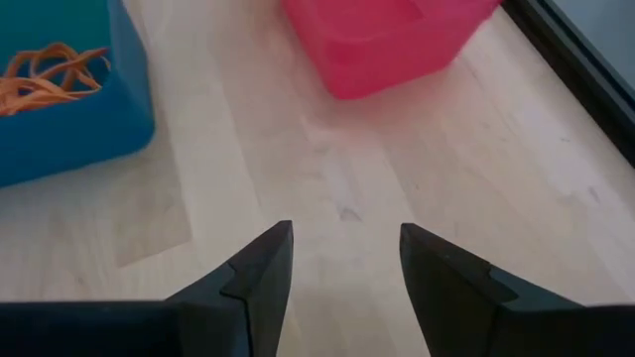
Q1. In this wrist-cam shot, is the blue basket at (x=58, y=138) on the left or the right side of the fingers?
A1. left

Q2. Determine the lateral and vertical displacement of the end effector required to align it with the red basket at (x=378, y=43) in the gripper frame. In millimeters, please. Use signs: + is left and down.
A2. -24, -65

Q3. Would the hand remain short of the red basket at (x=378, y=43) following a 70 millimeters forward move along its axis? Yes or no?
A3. Yes.

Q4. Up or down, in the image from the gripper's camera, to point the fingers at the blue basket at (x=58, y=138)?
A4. up

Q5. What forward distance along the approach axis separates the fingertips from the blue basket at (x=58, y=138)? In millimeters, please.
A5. 88

